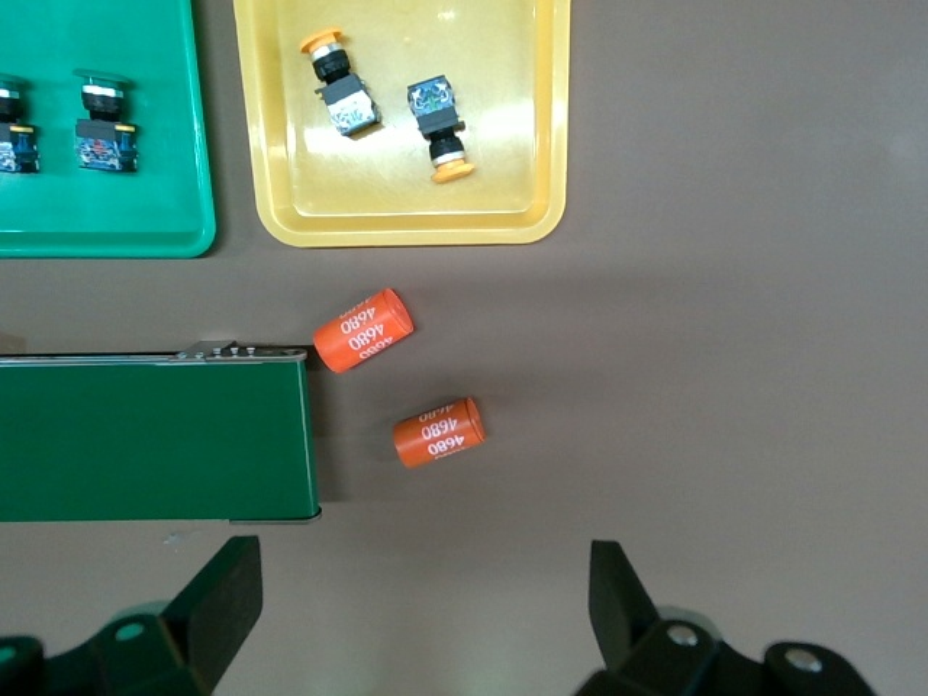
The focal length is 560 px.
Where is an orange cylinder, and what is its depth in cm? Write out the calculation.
Position in the image: (379, 322)
Endpoints: (321, 355), (404, 307)
Apparent size = sqrt((404 - 321)**2 + (355 - 307)**2) = 96 px
Real size ~ 8.6 cm
Depth = focal length * real size / apparent size = 560 * 8.6 / 96 = 50.2 cm
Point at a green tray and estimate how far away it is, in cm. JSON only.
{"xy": [63, 210], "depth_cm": 50.7}
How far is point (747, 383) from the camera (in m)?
0.548
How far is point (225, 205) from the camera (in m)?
0.506
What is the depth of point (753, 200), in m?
0.502
